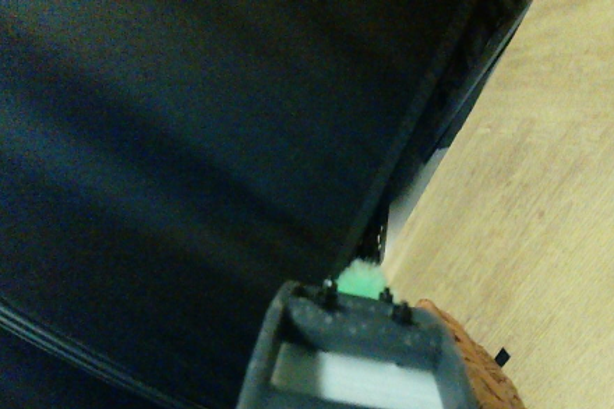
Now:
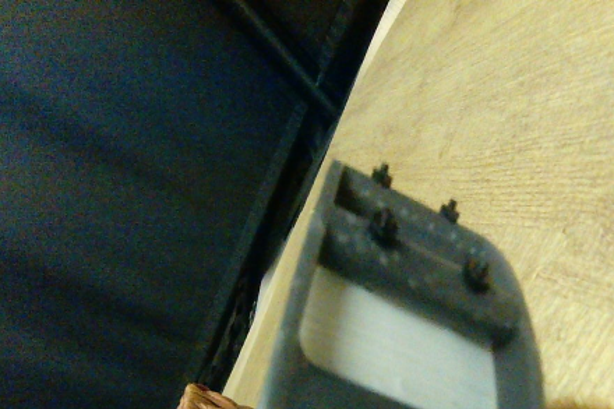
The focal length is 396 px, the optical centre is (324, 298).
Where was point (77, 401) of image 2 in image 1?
[242, 289]
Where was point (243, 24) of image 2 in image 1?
out of view
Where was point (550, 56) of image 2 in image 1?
out of view
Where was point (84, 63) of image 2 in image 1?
out of view
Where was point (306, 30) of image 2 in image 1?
out of view
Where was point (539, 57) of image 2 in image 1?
out of view
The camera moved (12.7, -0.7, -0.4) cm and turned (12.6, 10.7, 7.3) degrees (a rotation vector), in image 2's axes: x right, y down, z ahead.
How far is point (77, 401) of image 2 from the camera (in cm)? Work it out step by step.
Same point in image 1: (242, 289)
Lens distortion: too large to triangulate
Depth by eye ≈ 61.9 cm
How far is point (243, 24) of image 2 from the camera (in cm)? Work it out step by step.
Same point in image 1: out of view, so can't triangulate
Depth by eye ≈ 65.7 cm
